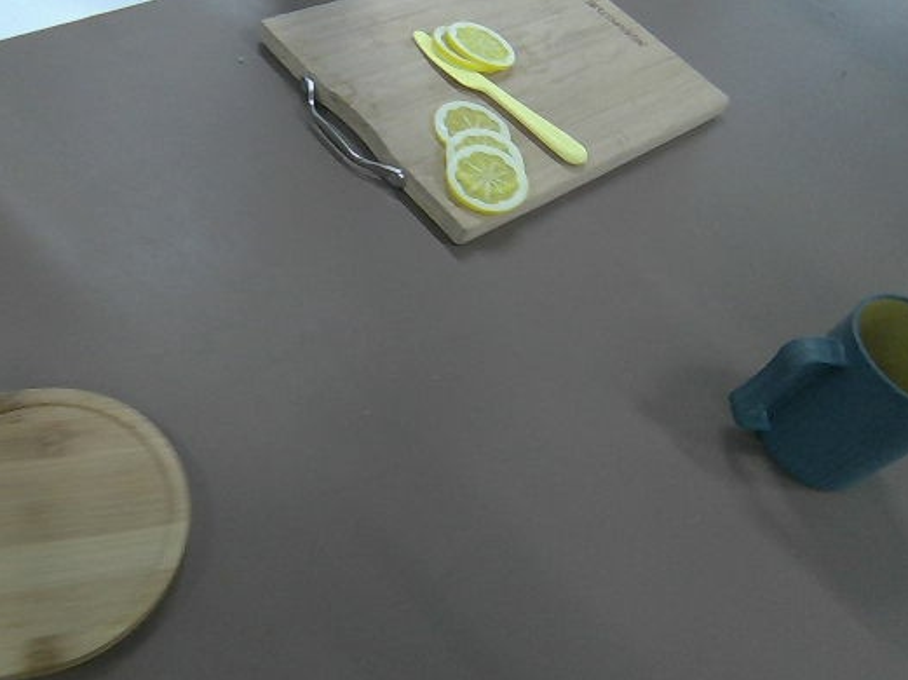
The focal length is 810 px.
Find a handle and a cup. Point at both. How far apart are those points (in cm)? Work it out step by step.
Handle: at (802, 360), depth ≈ 45.0 cm
Cup: at (830, 405), depth ≈ 45.8 cm
Difference across the image ≈ 3.3 cm
Depth difference = 45.8 - 45.0 = 0.8 cm
Total distance = √(difference across the image² + depth difference²) = √(3.3² + 0.8²) = 3.4 cm
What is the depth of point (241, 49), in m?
0.609
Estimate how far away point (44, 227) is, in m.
0.477
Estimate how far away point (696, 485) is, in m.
0.476
